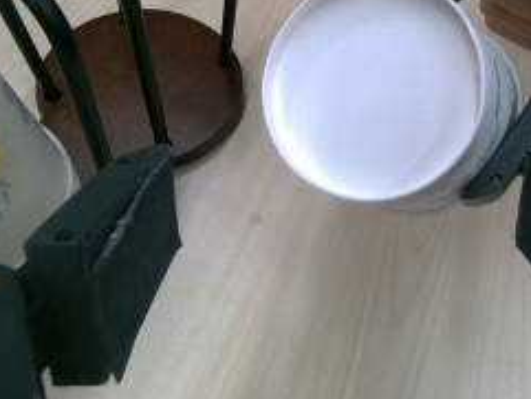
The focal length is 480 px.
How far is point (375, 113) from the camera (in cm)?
11.2
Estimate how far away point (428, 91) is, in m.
0.11
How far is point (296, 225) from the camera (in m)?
0.24
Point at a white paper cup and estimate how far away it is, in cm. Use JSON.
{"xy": [391, 80], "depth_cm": 11.1}
